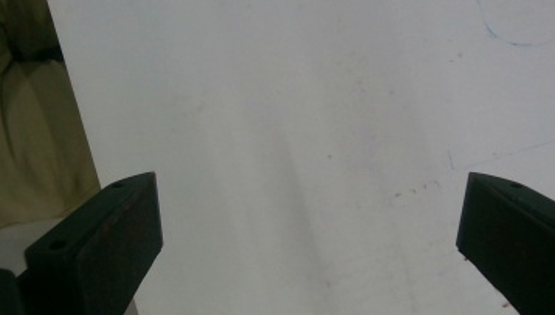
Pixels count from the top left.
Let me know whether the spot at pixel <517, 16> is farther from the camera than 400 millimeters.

Nope.

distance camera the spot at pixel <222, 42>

24.7 centimeters.

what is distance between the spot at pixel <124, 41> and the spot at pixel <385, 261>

24.9 centimeters.

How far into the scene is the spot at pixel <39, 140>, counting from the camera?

33.7 centimeters.

